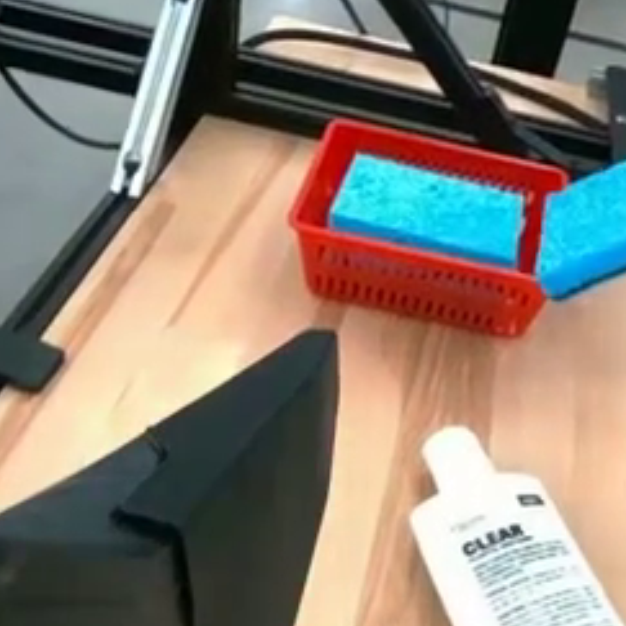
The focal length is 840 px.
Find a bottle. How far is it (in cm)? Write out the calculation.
Pixel: (521, 593)
Edge pixels: (448, 613), (571, 541)
Size in pixels = √((571 − 448)² + (613 − 541)²) = 143 px
True size ≈ 5.9 cm
Distance = focal length × true size / size in pixels = 840 × 5.9 / 143 = 34.7 cm
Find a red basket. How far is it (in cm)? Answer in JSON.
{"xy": [367, 271], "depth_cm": 45.8}
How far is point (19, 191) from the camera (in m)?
1.782
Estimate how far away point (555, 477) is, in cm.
41.4
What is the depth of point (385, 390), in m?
0.438
